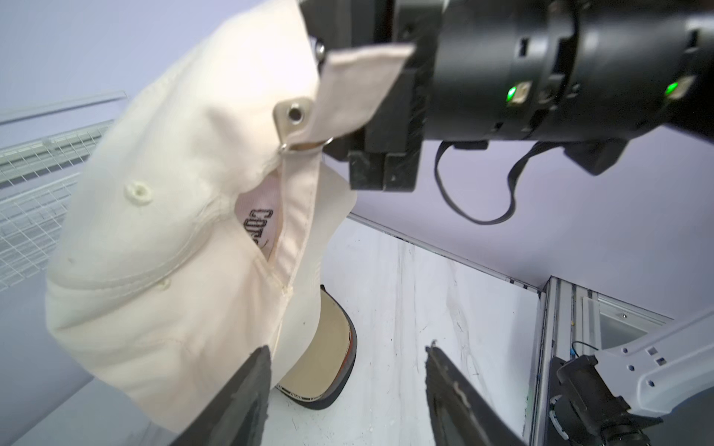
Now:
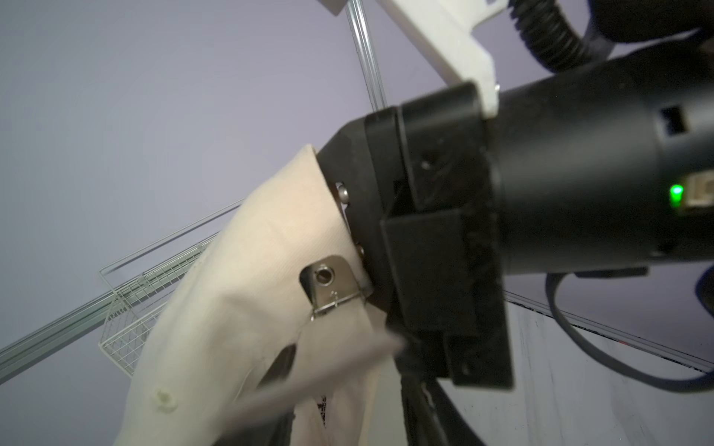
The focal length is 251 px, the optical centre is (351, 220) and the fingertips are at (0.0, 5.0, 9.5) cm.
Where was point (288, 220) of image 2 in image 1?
[269, 54]
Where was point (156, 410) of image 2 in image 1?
[129, 201]
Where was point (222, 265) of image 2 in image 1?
[207, 77]
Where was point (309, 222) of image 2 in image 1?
[289, 61]
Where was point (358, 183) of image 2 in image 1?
[337, 42]
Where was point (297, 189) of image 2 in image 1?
[280, 29]
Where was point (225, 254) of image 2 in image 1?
[209, 68]
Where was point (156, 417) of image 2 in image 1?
[128, 208]
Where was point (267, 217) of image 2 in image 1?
[249, 46]
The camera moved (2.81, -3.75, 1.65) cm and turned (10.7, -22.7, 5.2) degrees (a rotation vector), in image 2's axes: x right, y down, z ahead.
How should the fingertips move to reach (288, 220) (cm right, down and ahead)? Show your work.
Match in image 1: (269, 54)
Lens distortion: small, but non-square pixels can throw off triangulation
Depth by eye ~ 8.7 cm
Right of the camera = (x - centre x) * depth / focal length = (288 - 351) * 8.7 / 251 = -2.2 cm
Down from the camera = (y - centre y) * depth / focal length = (220 - 220) * 8.7 / 251 = 0.0 cm
Offset = (right, down, depth) - fingertips = (-2.2, 0.0, 8.7) - (0.0, 5.0, 9.5) = (-2.2, -5.0, -0.8) cm
Would closing now pinch that exact spot? no
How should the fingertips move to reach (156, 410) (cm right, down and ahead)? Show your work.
Match in image 1: (129, 201)
Lens distortion: small, but non-square pixels can throw off triangulation
Depth by eye ~ 7.9 cm
Right of the camera ~ -6.2 cm
Down from the camera ~ 5.7 cm
Offset = (right, down, depth) - fingertips = (-6.2, 5.7, 7.9) - (0.0, 5.0, 9.5) = (-6.2, 0.7, -1.6) cm
Would closing now pinch that exact spot? no
